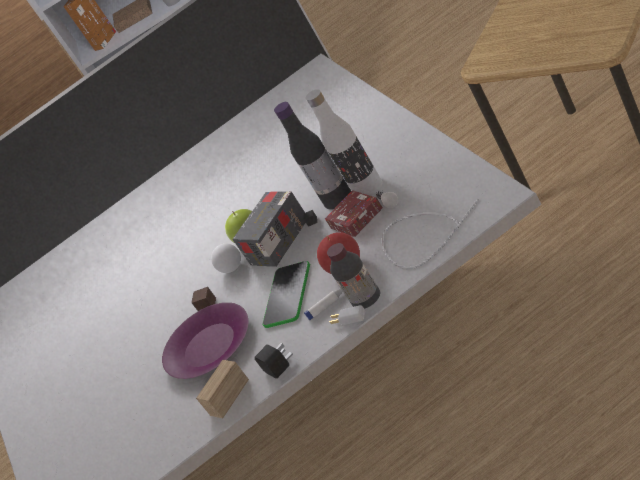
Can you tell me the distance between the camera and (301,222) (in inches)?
85.92

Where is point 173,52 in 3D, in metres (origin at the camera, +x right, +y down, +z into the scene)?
(-0.323, -0.413, 2.521)

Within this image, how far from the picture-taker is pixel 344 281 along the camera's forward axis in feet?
6.20

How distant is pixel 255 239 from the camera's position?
2.10m

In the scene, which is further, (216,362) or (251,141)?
(251,141)

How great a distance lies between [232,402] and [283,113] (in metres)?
0.53

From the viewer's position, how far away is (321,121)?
2070 millimetres

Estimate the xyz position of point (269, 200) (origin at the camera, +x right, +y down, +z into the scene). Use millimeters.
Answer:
(-96, -75, 2172)

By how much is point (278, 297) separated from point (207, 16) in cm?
77.9

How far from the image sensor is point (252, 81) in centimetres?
262.7

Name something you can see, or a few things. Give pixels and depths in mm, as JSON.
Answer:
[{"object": "plate", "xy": [205, 340], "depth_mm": 2063}, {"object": "bottle", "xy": [352, 277], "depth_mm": 1883}]

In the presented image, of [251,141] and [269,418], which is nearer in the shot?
[251,141]

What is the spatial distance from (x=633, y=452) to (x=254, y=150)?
1.03m

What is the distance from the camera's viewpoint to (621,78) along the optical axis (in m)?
2.69

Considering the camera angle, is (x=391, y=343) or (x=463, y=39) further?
(x=463, y=39)

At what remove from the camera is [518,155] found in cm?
333.2

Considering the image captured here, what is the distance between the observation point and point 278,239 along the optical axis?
2.13 metres

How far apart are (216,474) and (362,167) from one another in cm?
116.7
